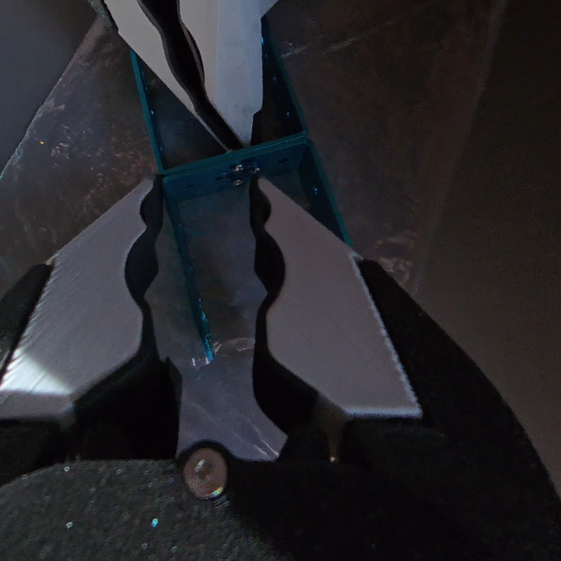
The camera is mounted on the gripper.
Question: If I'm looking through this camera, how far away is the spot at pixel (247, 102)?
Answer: Somewhere near 128 mm.

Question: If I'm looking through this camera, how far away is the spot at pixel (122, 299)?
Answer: Somewhere near 80 mm.

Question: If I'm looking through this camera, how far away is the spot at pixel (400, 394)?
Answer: Somewhere near 74 mm.

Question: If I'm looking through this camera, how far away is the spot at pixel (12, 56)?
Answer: Somewhere near 154 mm.

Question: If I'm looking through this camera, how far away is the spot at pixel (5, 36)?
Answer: Somewhere near 154 mm.

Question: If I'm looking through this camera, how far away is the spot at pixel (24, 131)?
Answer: Somewhere near 151 mm.

